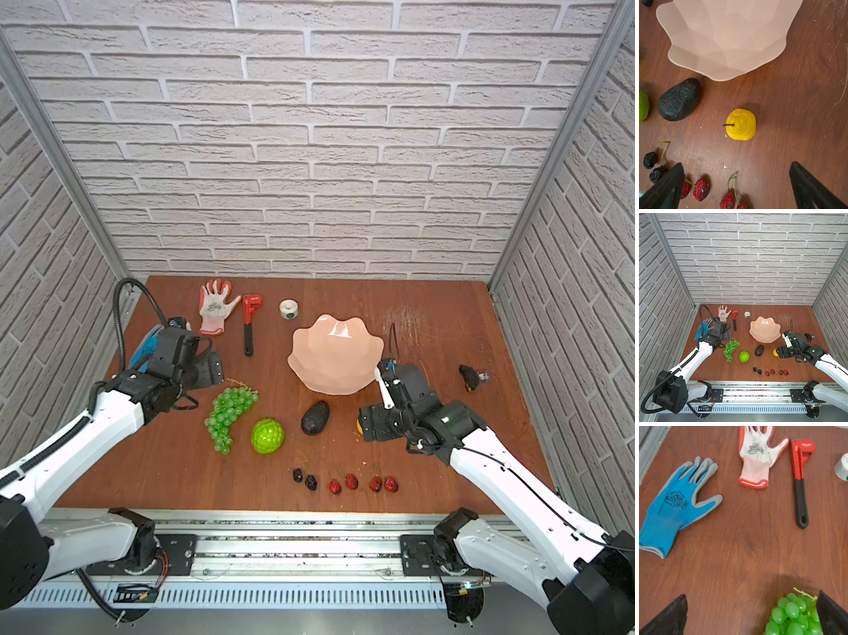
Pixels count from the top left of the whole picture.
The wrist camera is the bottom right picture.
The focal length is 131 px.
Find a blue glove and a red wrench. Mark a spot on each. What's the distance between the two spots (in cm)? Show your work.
Blue glove: pixel (674, 505), depth ≈ 27.2 cm
Red wrench: pixel (799, 484), depth ≈ 29.2 cm
Difference in the image plane ≈ 27.0 cm
Depth difference = 29.2 - 27.2 = 2.0 cm
Distance = √(difference in the image plane² + depth difference²) = √(27.0² + 2.0²) = 27.1 cm
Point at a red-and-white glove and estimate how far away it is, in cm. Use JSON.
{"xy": [757, 451], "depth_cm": 32.4}
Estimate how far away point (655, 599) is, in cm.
22.8
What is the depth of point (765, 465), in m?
0.307
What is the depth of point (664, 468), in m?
0.315
